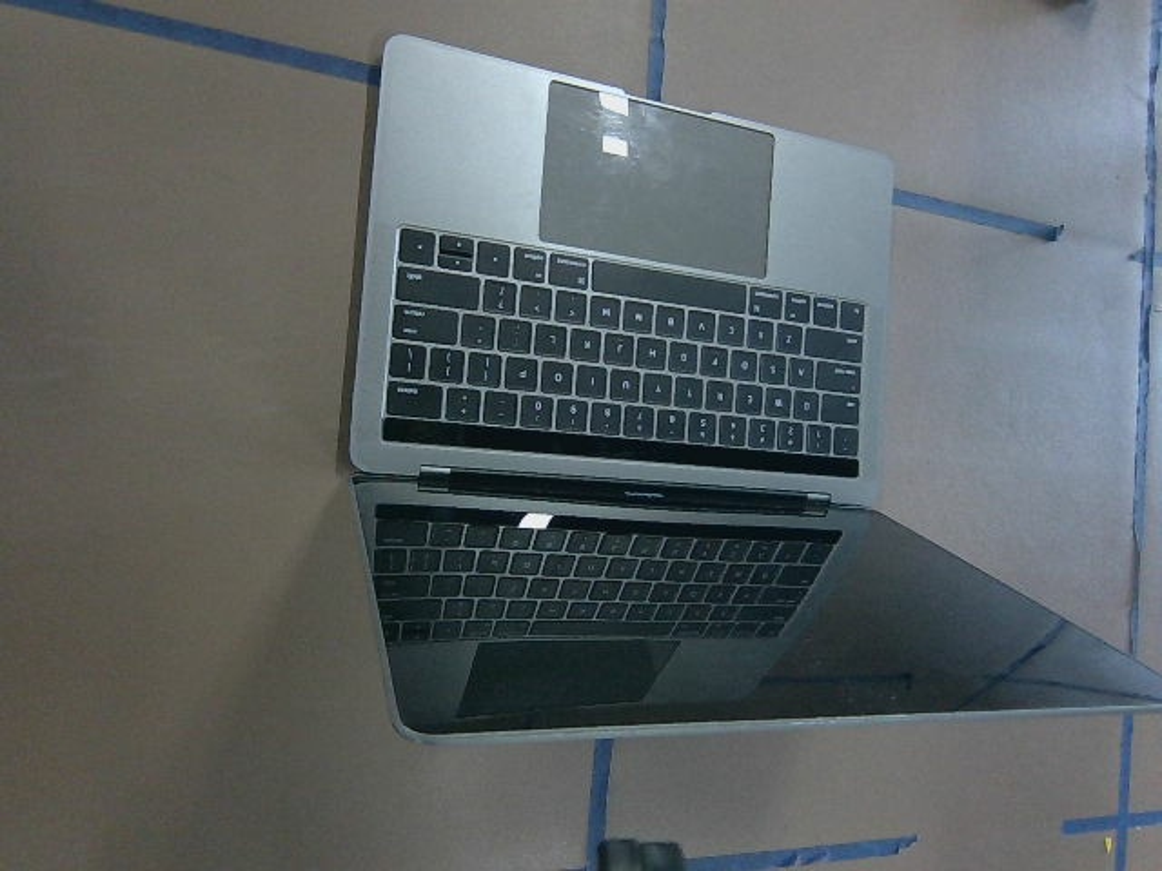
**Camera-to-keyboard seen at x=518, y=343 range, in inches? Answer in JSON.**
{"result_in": 16.8}

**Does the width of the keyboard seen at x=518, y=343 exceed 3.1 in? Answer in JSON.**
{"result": true}

